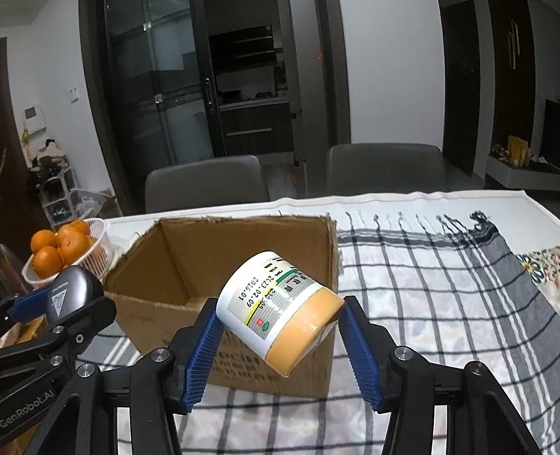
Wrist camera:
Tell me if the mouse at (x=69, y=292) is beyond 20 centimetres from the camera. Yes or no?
no
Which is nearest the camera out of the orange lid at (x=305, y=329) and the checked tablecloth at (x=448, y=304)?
orange lid
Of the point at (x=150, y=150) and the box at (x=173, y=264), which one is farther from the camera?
point at (x=150, y=150)
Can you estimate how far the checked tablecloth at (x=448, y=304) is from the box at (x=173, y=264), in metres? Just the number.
0.41
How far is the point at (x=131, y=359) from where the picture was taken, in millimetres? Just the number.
305
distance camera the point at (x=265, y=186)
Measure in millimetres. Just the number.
685
